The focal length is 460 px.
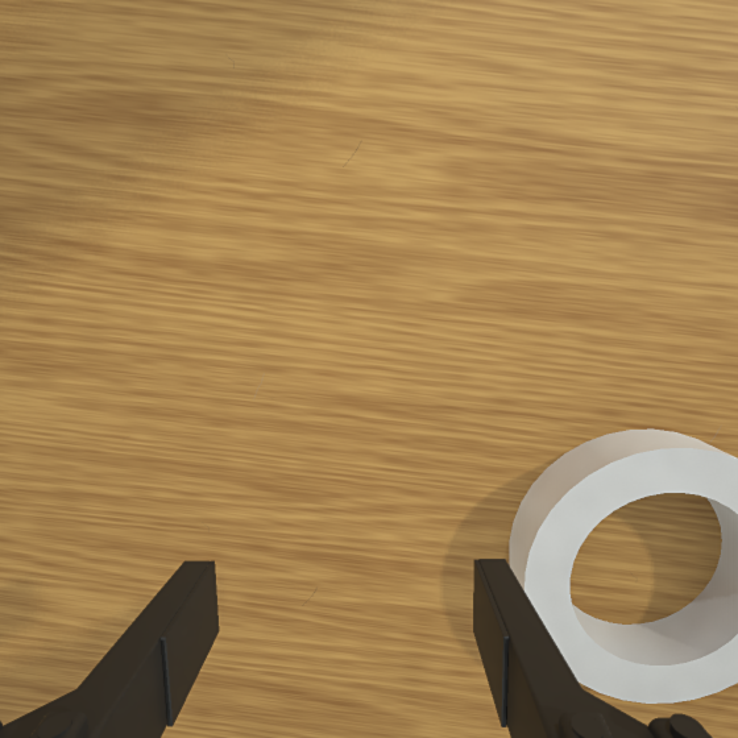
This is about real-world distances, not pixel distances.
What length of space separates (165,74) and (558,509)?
0.754 feet

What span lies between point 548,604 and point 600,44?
219 mm

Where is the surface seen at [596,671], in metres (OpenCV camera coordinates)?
(0.094, 0.126, 0.193)

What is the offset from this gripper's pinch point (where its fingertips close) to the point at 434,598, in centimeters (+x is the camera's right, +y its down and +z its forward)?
(3.7, 4.6, 9.1)

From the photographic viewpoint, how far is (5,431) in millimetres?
210

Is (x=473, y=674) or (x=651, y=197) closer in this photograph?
(x=651, y=197)

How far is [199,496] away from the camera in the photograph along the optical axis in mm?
212

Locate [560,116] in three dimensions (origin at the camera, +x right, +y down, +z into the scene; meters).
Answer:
(0.074, -0.098, 0.180)

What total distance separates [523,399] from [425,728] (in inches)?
6.71

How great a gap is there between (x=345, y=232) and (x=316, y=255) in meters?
0.01

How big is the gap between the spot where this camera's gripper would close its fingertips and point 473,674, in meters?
0.14

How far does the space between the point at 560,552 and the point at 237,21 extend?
24.2 centimetres

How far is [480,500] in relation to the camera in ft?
0.68

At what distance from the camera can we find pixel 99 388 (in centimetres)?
20.5

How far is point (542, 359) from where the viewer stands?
0.20 m

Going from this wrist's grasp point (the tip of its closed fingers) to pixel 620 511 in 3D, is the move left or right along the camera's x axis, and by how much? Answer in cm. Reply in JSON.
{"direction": "right", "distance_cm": 11.8}

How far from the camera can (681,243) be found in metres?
0.19

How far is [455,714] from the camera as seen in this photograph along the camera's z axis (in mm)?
227

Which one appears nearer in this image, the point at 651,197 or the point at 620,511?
the point at 651,197

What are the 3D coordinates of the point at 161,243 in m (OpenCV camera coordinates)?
(-0.086, -0.052, 0.193)

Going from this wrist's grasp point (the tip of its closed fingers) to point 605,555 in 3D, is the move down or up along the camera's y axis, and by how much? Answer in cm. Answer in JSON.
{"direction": "down", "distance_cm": 2.3}

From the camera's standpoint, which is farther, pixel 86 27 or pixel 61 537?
pixel 61 537

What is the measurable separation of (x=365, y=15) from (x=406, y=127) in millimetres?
43

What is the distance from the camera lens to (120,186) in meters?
0.19

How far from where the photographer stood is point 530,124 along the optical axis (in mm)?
181
